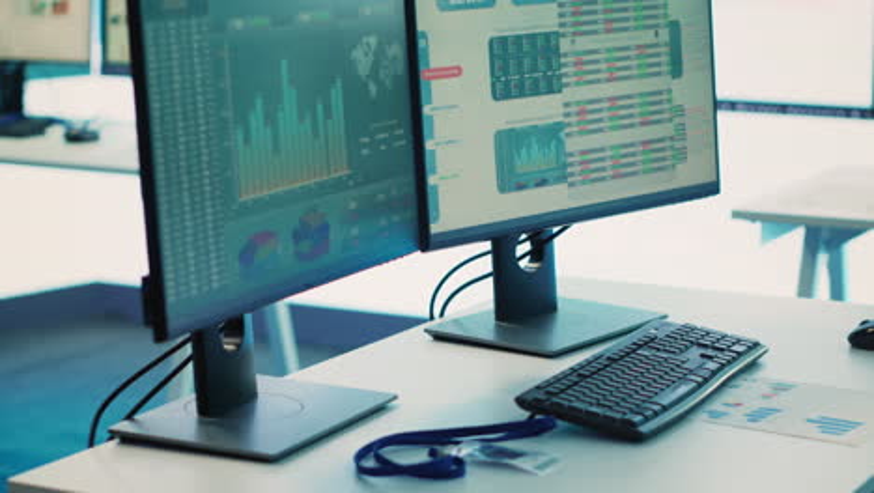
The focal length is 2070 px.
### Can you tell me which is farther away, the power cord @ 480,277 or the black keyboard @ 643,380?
the power cord

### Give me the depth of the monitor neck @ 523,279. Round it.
2.2 m

